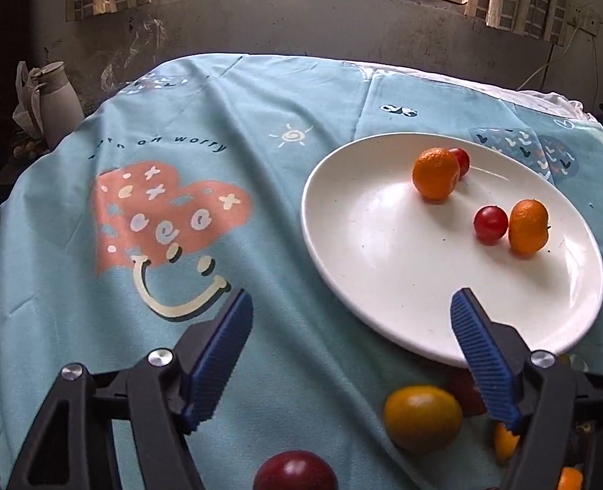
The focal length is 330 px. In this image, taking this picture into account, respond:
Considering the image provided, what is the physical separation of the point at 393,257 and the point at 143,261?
0.189 meters

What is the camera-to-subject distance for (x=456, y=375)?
16.3 centimetres

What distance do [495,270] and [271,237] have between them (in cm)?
17.5

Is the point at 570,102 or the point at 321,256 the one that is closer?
the point at 321,256

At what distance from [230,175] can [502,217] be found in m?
0.239

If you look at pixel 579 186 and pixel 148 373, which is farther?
pixel 579 186

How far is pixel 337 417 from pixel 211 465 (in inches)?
2.95

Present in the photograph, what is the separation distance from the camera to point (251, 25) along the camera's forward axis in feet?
2.879

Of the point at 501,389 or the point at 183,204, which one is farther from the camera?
the point at 183,204

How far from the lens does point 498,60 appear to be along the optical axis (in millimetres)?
844

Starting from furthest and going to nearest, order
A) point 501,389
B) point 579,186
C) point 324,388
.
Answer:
point 579,186
point 324,388
point 501,389

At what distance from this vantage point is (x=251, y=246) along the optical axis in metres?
0.238

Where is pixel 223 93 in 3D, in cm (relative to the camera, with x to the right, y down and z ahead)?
(-10.4, -18.8, 38.5)

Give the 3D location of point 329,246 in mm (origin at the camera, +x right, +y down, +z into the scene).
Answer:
(19, 1, 230)

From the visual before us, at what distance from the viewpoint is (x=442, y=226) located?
0.865ft

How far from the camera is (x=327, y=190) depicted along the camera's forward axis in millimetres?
265

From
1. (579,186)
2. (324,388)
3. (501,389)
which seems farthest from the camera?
(579,186)

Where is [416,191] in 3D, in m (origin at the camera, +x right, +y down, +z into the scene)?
(0.105, -0.048, 0.291)

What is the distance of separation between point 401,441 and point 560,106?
709 mm

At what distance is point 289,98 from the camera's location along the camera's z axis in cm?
40.8

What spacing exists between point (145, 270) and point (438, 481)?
23.2 centimetres

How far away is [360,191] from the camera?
28.6 centimetres

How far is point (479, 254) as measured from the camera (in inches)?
9.49
